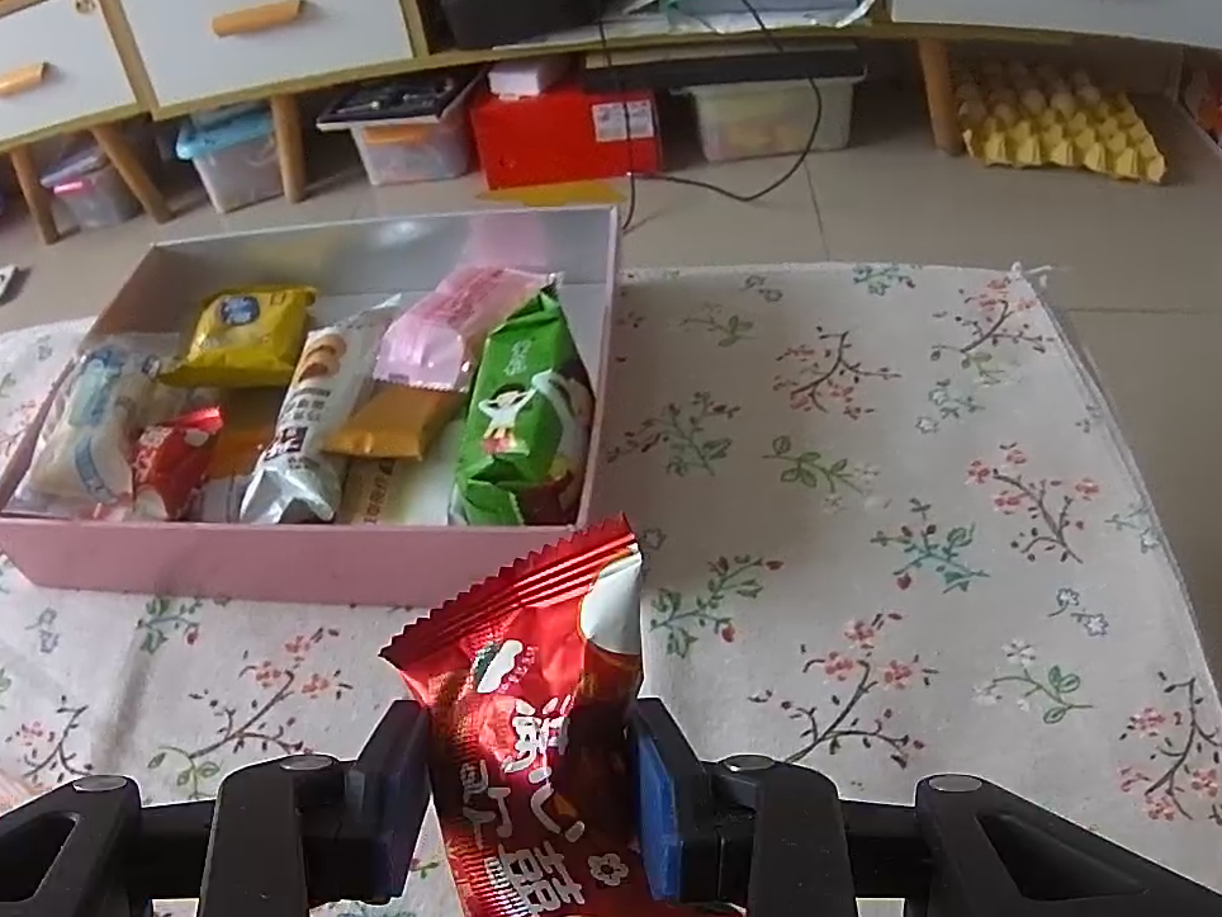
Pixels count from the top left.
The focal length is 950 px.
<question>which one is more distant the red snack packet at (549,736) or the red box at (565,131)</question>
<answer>The red box</answer>
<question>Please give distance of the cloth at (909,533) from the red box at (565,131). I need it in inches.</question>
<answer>33.9 in</answer>
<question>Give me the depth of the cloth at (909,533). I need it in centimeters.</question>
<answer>31.4 cm</answer>
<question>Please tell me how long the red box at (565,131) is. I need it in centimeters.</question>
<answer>22.0 cm</answer>
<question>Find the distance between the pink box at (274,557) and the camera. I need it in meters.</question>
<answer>0.316 m</answer>
